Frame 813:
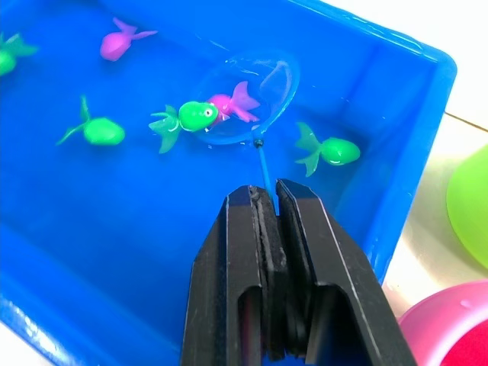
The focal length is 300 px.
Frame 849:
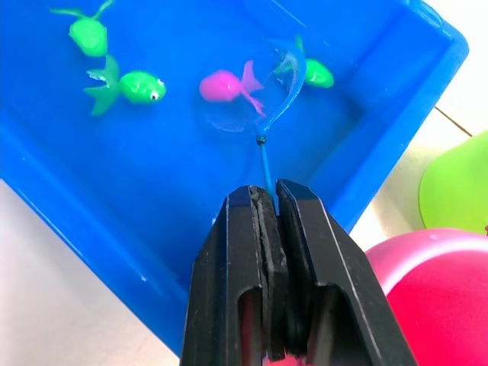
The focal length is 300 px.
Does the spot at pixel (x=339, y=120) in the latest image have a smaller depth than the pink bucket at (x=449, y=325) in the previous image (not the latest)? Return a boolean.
false

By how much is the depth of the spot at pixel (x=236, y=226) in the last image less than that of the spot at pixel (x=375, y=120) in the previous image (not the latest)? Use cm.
12.9 centimetres

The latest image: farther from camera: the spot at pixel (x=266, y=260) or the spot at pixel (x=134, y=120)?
the spot at pixel (x=134, y=120)

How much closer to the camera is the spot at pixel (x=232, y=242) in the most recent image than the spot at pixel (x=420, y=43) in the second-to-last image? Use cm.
10.1 centimetres

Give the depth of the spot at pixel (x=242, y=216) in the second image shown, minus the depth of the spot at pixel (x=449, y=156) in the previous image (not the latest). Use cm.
-15.3 centimetres

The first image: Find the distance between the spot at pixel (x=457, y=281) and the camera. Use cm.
18.4 centimetres

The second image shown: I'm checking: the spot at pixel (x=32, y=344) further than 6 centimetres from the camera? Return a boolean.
true

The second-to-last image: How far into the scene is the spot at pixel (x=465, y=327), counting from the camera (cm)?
10.3 centimetres

